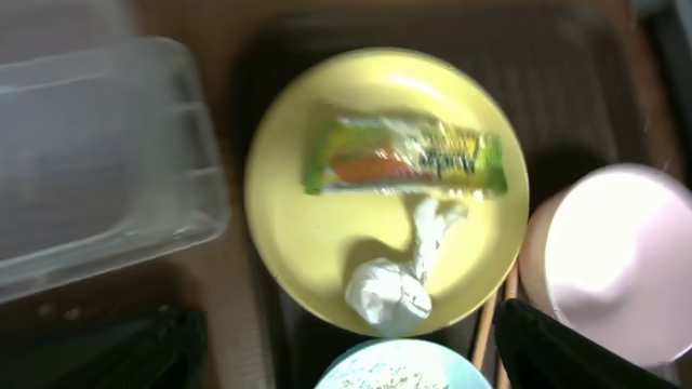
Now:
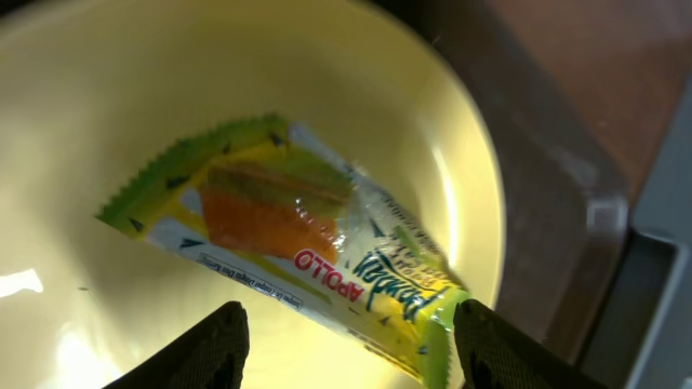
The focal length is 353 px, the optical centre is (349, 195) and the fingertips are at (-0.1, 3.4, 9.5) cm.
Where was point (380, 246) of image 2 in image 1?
[421, 145]
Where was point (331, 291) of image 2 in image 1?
[416, 181]
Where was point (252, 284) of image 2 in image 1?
[379, 192]
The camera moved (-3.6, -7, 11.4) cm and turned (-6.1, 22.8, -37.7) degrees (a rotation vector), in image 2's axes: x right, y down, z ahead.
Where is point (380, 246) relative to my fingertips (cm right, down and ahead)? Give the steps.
Match in image 1: (421, 145)
Lens distortion: small
Without the rotation = (421, 145) rotated by (6.1, -22.8, 37.7) degrees = (317, 119)
Shift in y = 119 - 246 = -127 px
Pixels from centre = 119 - 195 = -76 px
Depth = (focal length * move down - pixels from centre * move ahead) / shift = (353 * (-7) - (-76) * 11.4) / (-127) = (-2471 - (-866.4)) / (-127) = -1604.6 / (-127) = 12.6 cm
Right of the camera = (x - centre x) * depth / focal length = (380 - 349) * 12.6 / 353 = 1.1 cm
Down from the camera = (y - centre y) * depth / focal length = (246 - 195) * 12.6 / 353 = 1.8 cm
Offset = (right, down, depth) - fingertips = (1.1, 1.8, 12.6) - (-0.1, 3.4, 9.5) = (1.2, -1.6, 3.1) cm
Is that point where the fingertips would close? no
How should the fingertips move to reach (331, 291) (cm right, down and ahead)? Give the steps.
Match in image 1: (416, 181)
Lens distortion: small
Without the rotation = (416, 181) rotated by (6.1, -22.8, 37.7) degrees = (290, 144)
Shift in y = 144 - 291 = -147 px
Pixels from centre = 144 - 195 = -51 px
Depth = (focal length * move down - pixels from centre * move ahead) / shift = (353 * (-7) - (-51) * 11.4) / (-147) = (-2471 - (-581.4)) / (-147) = -1889.6 / (-147) = 12.9 cm
Right of the camera = (x - centre x) * depth / focal length = (331 - 349) * 12.9 / 353 = -0.7 cm
Down from the camera = (y - centre y) * depth / focal length = (291 - 195) * 12.9 / 353 = 3.5 cm
Offset = (right, down, depth) - fingertips = (-0.7, 3.5, 12.9) - (-0.1, 3.4, 9.5) = (-0.6, 0.1, 3.4) cm
Is that point where the fingertips would close? no
